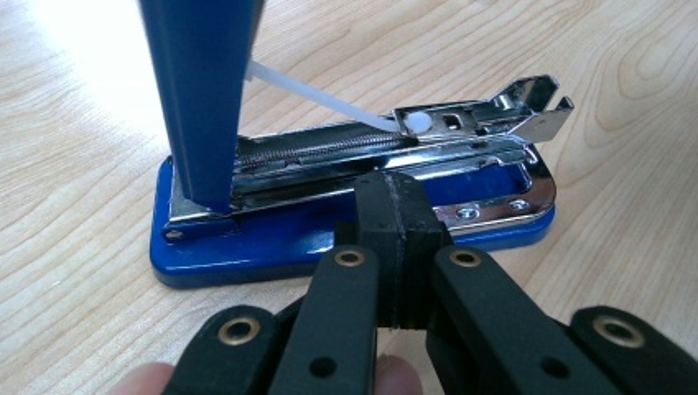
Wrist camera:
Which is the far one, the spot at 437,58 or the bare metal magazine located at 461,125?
The spot at 437,58 lies farther out.
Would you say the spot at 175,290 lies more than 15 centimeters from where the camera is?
nope
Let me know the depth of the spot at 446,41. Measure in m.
About 0.190 meters from the camera.
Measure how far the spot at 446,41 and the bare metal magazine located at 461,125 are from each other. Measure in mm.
Best guess: 101 millimeters.
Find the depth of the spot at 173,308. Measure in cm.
Roughly 10.7 centimeters.
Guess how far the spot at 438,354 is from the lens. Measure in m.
Close to 0.071 meters.
